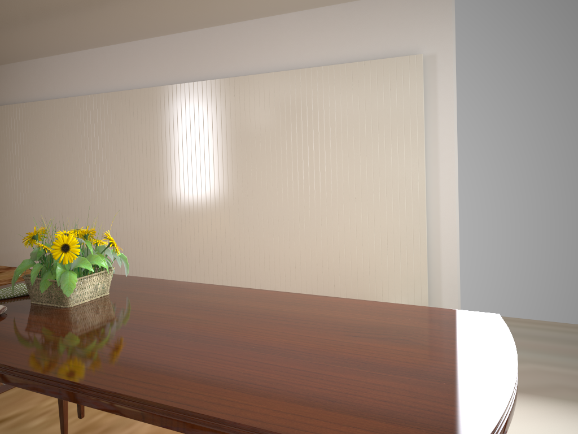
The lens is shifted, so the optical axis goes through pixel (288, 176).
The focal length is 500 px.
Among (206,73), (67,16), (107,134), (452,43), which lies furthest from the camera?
(107,134)

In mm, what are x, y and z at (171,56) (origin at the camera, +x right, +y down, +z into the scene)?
(-1156, -1185, 4900)

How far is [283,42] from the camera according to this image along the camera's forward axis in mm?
4338

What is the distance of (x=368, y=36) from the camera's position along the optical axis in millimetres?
3992

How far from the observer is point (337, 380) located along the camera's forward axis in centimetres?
93

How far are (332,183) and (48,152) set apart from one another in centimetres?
347

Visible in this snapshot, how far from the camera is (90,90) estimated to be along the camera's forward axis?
5.42 meters

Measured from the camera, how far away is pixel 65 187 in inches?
219

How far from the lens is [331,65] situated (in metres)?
4.07

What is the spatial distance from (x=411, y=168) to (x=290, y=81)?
1.26m

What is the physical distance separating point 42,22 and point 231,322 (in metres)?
4.05

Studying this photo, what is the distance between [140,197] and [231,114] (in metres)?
1.36

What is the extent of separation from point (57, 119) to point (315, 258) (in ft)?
11.1

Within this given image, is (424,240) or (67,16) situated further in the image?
(67,16)

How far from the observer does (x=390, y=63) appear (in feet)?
12.6

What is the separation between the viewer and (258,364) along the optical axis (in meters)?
1.02

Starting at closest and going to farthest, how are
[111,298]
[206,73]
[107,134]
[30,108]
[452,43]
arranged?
[111,298] < [452,43] < [206,73] < [107,134] < [30,108]

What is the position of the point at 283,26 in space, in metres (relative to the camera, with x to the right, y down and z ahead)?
(-0.05, -1.31, 4.33)

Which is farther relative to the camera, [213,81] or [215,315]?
[213,81]

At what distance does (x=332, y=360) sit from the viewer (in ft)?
3.36

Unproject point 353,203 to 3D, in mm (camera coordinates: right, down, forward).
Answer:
(518, 211, 4031)

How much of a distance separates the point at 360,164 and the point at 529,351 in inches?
68.8

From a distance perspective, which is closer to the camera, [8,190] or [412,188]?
[412,188]
